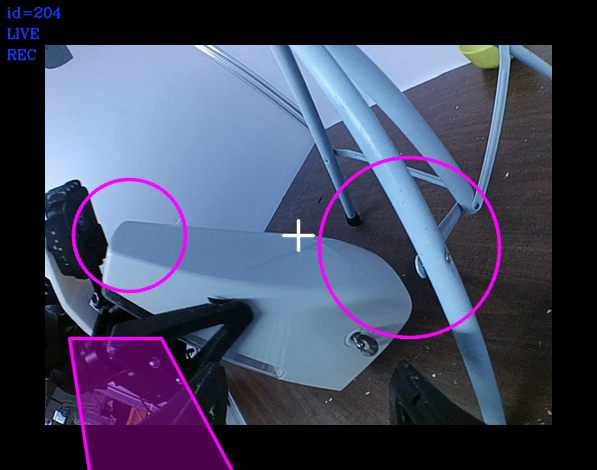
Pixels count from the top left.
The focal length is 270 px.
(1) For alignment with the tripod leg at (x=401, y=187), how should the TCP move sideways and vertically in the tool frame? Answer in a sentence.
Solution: Move 37 mm right and 63 mm up.
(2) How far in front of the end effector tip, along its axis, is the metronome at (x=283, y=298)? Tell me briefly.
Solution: 55 mm along the approach axis.
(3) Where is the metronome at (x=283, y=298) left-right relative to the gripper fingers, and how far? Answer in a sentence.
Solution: That's 12 mm left.
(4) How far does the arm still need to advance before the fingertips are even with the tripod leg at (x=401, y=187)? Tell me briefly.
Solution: Estimated 37 mm.
